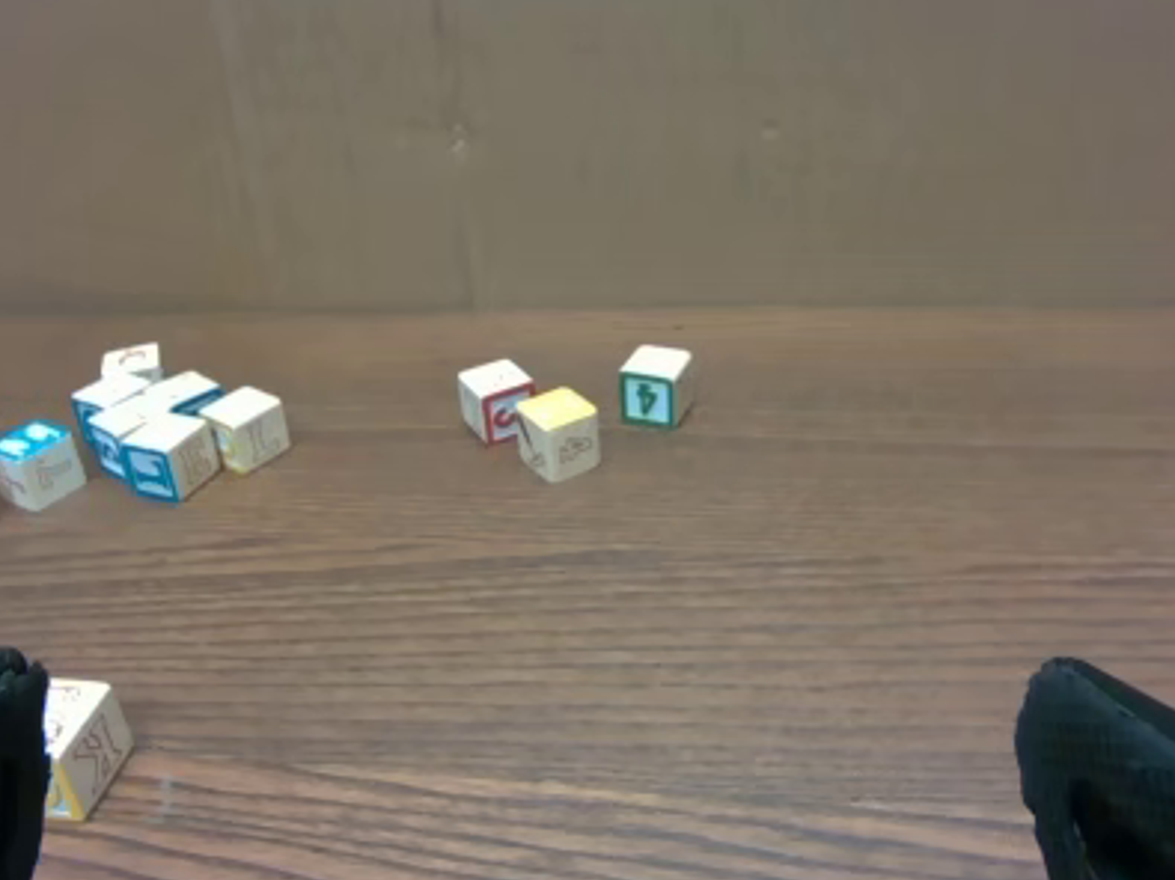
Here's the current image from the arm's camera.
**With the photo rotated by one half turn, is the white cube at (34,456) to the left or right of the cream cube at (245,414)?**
right

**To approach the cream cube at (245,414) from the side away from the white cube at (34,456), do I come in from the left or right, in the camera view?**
right

